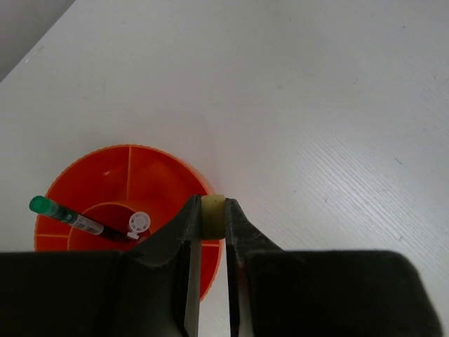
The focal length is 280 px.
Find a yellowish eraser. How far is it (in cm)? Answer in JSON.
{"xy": [212, 221], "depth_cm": 13.6}
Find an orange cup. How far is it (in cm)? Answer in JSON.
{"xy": [95, 172], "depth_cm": 23.6}
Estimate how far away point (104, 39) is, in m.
0.31
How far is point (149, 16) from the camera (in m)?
0.31
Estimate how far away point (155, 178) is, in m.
0.24
